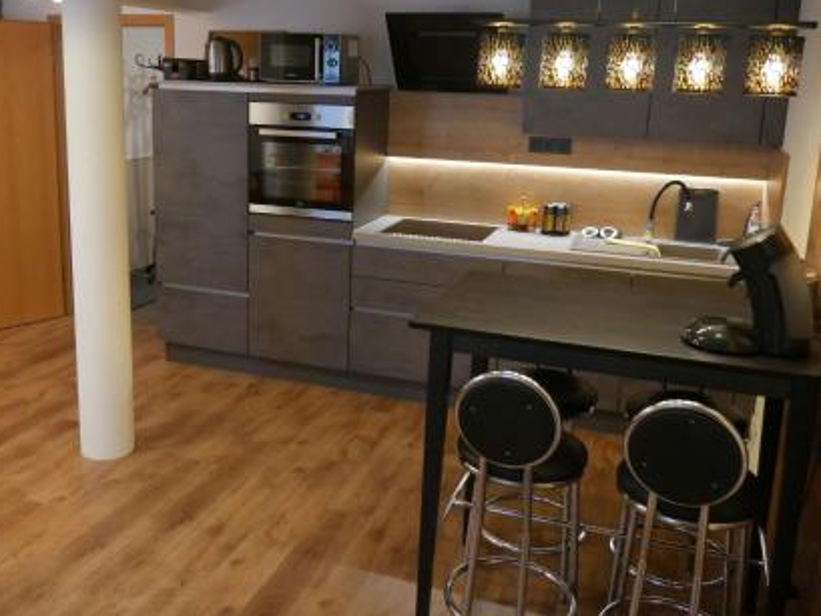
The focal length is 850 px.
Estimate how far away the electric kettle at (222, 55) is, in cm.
473.4
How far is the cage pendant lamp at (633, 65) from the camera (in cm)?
268.0
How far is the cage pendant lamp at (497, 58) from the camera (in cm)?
284.4
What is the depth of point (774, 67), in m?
2.564
